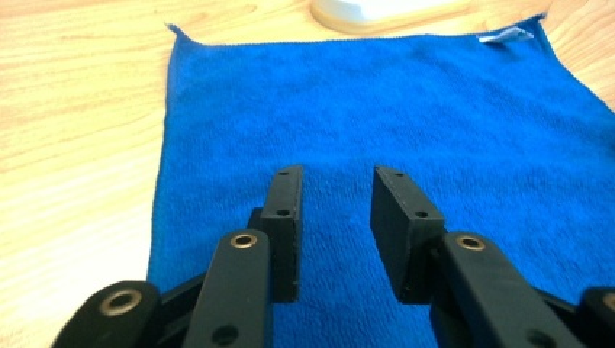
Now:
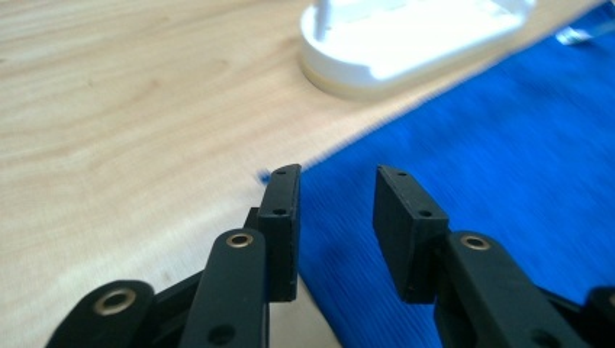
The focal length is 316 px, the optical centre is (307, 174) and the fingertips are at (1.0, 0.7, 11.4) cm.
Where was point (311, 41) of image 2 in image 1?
out of view
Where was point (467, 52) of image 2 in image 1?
[434, 9]
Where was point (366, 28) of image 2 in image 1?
out of view
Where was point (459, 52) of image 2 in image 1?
[427, 8]
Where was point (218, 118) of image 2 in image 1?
[252, 38]
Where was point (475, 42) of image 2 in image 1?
[438, 2]
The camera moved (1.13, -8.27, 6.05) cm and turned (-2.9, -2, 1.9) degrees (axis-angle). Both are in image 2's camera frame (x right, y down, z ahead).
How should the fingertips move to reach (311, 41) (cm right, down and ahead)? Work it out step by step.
Same point in image 1: out of view, so can't triangulate
Depth ≈ 17.2 cm
Right of the camera = (x − centre x) × depth ÷ focal length = (311 − 307) × 17.2 ÷ 316 = 0.2 cm
Down from the camera = (y − centre y) × depth ÷ focal length = (41 − 174) × 17.2 ÷ 316 = -7.2 cm
Offset = (right, down, depth) − fingertips = (0.2, -7.2, 17.2) − (1.0, 0.7, 11.4) = (-0.8, -7.9, 5.8) cm
Between the fingers? no
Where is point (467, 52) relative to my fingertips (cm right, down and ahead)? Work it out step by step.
Same point in image 1: (434, 9)
Lens distortion: small
Corrected for the turn = (434, 9) rotated by (2.9, 2, -1.9) degrees = (445, -19)
Shift in y = -19 − 52 = -71 px
Pixels from centre = -19 − 174 = -193 px
Depth = (focal length × move down − pixels from centre × move ahead) ÷ shift = (316 × (-8.27) − (-193) × 6.05) ÷ (-71) = (-2613.32 − (-1167.65)) ÷ (-71) = -1445.67 ÷ (-71) = 20.4 cm
Right of the camera = (x − centre x) × depth ÷ focal length = (467 − 307) × 20.4 ÷ 316 = 10.3 cm
Down from the camera = (y − centre y) × depth ÷ focal length = (52 − 174) × 20.4 ÷ 316 = -7.9 cm
Offset = (right, down, depth) − fingertips = (10.3, -7.9, 20.4) − (1.0, 0.7, 11.4) = (9.3, -8.6, 9.0) cm
Between the fingers? no
